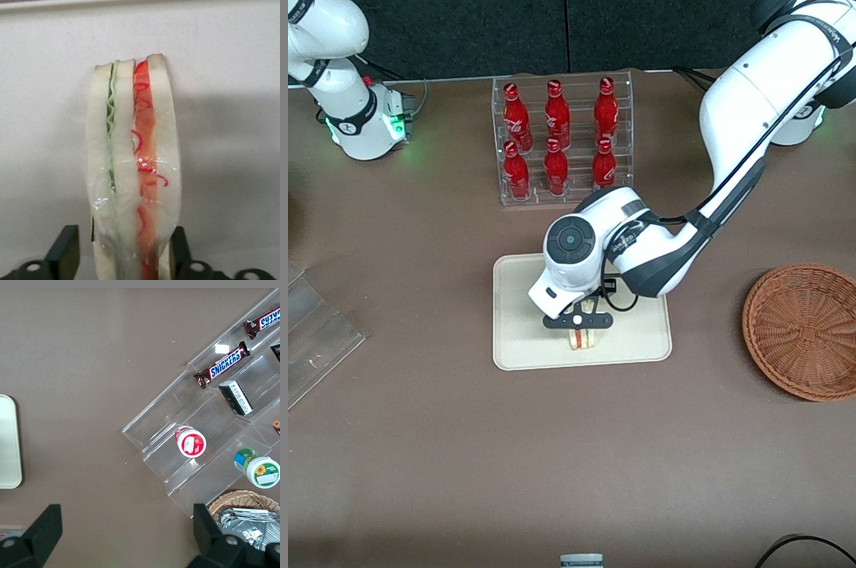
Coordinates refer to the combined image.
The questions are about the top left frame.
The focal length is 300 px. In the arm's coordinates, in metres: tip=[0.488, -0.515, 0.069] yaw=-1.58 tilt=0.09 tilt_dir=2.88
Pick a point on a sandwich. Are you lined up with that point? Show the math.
Sandwich: at (134, 178)
Going straight down, the gripper lands at: (125, 239)
Error right in the image ≈ 0.007 m
Error up in the image ≈ 0.040 m
Image right, in the arm's axes = (cos(yaw), sin(yaw)) = (cos(-1.58), sin(-1.58)) = (-0.009, -1.000)
Image up, in the arm's axes = (-sin(yaw), cos(yaw)) = (1.000, -0.009)
Move = error right × image right + error up × image up = 0.007 × (-0.009, -1.000) + 0.040 × (1.000, -0.009) = (0.040, -0.007) m
Target = tip + move = (0.488, -0.515) + (0.040, -0.007) = (0.528, -0.522) m
Distance to move = √(0.040² + (-0.007)²) = 0.041 m
Lined up (within 0.02 m)? 0.041 ≥ 0.02, so no
